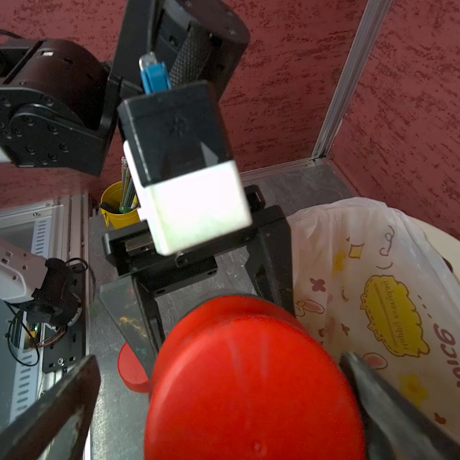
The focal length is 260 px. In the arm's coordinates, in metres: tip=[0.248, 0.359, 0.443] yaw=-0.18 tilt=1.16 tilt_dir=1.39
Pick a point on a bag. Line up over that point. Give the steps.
Bag: pixel (380, 299)
Spot straight below the gripper: (217, 372)
Offset right in the image ≈ 0.214 m
Offset up in the image ≈ 0.125 m
Image right, in the arm's axes = (cos(yaw), sin(yaw)) = (cos(-0.18), sin(-0.18)) = (0.984, -0.179)
Image up, in the arm's axes = (-sin(yaw), cos(yaw)) = (0.179, 0.984)
Move = offset right * image right + offset up * image up = 0.214 * (0.984, -0.179) + 0.125 * (0.179, 0.984) = (0.233, 0.085) m
Target = tip + move = (0.248, 0.359) + (0.233, 0.085) = (0.481, 0.444) m
Length of the move = sqrt(0.233^2 + 0.085^2) = 0.248 m
Lined up already (within 0.02 m)? 0.248 >= 0.02, so no
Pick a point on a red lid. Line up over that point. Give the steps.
Red lid: pixel (252, 395)
Spot straight below the gripper: (217, 372)
Offset right in the image ≈ 0.009 m
Offset up in the image ≈ -0.011 m
Image right, in the arm's axes = (cos(yaw), sin(yaw)) = (cos(-0.18), sin(-0.18)) = (0.984, -0.179)
Image up, in the arm's axes = (-sin(yaw), cos(yaw)) = (0.179, 0.984)
Move = offset right * image right + offset up * image up = 0.009 * (0.984, -0.179) + (-0.011) * (0.179, 0.984) = (0.007, -0.012) m
Target = tip + move = (0.248, 0.359) + (0.007, -0.012) = (0.255, 0.347) m
Length of the move = sqrt(0.007^2 + (-0.012)^2) = 0.014 m
Lined up already (within 0.02 m)? 0.014 < 0.02, so yes
